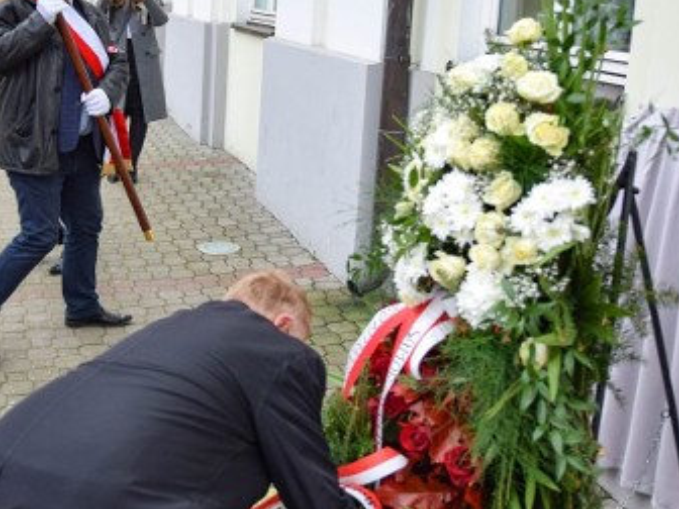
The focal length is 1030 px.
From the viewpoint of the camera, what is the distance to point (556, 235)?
2.20m

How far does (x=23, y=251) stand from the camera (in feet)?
15.8

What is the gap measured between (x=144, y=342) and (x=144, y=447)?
0.28m

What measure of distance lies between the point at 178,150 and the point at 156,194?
2220mm

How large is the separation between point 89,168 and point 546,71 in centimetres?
337

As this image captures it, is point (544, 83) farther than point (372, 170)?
No

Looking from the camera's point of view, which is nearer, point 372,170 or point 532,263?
point 532,263

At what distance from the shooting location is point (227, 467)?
6.90ft

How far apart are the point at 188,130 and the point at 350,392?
9.42 metres

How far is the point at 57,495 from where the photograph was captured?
1939mm

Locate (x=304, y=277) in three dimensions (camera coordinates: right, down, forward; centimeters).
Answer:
(-23, 15, 652)

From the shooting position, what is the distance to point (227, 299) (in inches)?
93.6

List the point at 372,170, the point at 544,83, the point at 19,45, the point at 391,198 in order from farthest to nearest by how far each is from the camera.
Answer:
the point at 372,170, the point at 19,45, the point at 391,198, the point at 544,83

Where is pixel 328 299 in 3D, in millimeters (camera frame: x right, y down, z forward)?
(-69, 265, 6073)

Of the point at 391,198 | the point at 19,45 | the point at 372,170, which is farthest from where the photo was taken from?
the point at 372,170

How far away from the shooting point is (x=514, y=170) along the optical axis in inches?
90.1

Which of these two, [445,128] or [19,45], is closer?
[445,128]

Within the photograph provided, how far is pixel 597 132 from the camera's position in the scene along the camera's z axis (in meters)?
2.26

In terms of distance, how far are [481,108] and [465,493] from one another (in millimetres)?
860

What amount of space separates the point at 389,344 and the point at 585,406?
0.55 m

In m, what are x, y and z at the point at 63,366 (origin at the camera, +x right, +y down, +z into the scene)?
(-1.37, 0.56, 5.02)

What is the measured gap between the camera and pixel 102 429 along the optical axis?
6.50 ft

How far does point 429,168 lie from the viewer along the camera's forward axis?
241 cm
